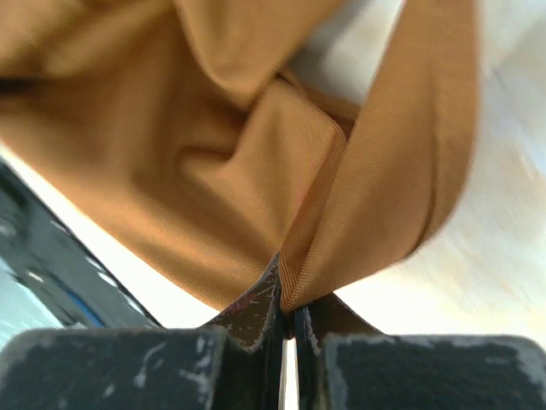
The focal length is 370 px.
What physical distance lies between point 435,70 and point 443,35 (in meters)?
0.01

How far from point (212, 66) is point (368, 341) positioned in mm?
158

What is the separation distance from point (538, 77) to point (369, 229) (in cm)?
8.0

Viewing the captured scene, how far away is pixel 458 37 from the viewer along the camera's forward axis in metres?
0.13

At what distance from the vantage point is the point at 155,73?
19.2 centimetres

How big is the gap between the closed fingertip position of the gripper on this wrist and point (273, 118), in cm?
6.5

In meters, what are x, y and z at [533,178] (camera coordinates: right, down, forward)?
(0.100, -0.010, 0.133)

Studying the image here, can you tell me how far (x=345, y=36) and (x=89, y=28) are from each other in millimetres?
128

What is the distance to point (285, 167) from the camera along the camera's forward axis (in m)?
0.17

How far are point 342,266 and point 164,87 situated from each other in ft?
0.44

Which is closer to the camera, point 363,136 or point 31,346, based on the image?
point 31,346

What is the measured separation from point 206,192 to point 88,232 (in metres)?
0.17

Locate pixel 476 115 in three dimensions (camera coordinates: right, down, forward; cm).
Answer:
(7.7, -3.4, 13.4)

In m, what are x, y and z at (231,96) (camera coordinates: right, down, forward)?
(-0.019, -0.052, 0.178)

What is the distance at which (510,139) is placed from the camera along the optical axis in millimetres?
133

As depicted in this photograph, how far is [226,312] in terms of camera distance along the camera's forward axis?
8.7cm

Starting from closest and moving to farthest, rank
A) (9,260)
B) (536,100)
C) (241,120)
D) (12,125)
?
(536,100) < (241,120) < (12,125) < (9,260)

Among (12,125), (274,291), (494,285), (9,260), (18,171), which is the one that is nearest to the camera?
(274,291)

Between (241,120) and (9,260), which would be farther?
(9,260)

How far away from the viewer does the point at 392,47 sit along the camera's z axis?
135 mm

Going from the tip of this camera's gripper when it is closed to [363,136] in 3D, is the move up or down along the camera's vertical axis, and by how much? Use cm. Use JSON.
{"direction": "up", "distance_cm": 4.6}

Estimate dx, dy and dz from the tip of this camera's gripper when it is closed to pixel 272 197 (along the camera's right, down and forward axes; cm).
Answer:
(-0.8, -2.5, 2.9)

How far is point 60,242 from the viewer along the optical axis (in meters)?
0.33

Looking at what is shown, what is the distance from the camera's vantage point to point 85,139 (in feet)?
0.67

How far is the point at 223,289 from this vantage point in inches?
7.19

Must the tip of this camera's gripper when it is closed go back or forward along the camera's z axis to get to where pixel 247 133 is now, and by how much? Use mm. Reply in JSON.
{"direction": "forward", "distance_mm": 30}

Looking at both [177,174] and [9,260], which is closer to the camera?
[177,174]
